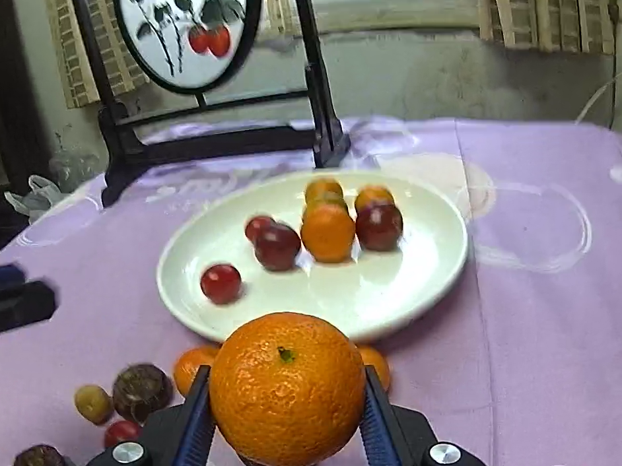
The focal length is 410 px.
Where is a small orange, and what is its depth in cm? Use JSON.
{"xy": [327, 233], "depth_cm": 32.4}
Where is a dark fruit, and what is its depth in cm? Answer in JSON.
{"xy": [221, 280], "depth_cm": 31.1}
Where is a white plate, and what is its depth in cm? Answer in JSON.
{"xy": [379, 292], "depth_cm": 30.0}
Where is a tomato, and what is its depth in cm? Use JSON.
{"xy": [221, 36], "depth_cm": 42.8}
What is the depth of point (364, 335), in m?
0.231
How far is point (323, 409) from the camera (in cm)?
9.3
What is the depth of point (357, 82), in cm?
102.5
